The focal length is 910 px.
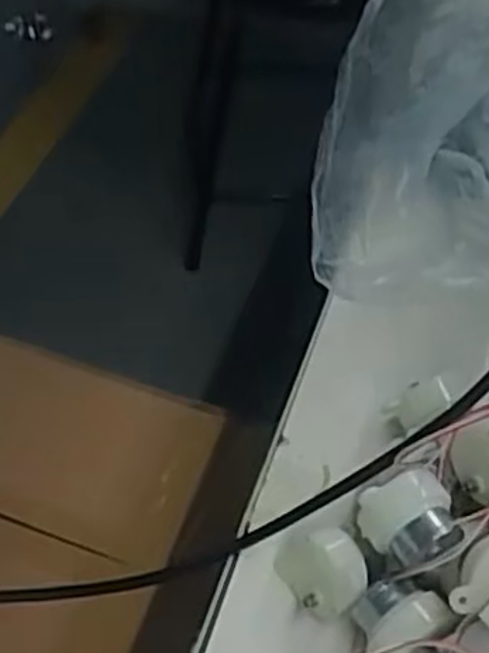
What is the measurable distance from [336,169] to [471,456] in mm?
165

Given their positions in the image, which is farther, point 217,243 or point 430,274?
point 217,243

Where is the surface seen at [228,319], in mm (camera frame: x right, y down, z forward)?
(-26, -11, 1550)

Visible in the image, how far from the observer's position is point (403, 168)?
44.7cm

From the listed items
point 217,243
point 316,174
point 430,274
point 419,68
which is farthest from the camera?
point 217,243

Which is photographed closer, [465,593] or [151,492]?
[465,593]

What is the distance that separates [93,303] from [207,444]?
3.198ft

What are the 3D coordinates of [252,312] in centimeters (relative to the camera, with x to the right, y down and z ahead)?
(1.5, -2.2, 153.0)

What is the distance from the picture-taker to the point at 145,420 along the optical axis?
2.186ft

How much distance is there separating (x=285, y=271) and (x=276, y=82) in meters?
0.322

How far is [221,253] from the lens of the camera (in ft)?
4.807

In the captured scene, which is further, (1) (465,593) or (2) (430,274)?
(2) (430,274)

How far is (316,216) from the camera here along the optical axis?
0.422 metres

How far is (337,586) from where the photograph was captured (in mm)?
320

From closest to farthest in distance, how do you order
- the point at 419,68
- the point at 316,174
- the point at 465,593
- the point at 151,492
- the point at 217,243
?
1. the point at 465,593
2. the point at 316,174
3. the point at 419,68
4. the point at 151,492
5. the point at 217,243

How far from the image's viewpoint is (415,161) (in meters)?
0.445

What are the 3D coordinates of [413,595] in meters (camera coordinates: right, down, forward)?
(0.059, 0.093, 0.310)

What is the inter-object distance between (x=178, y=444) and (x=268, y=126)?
1.080 metres

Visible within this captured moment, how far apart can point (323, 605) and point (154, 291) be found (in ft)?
4.060

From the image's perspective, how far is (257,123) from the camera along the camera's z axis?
1.659 meters

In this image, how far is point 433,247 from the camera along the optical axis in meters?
0.402

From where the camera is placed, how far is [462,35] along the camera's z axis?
48.1 cm

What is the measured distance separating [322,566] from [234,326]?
1.241 meters
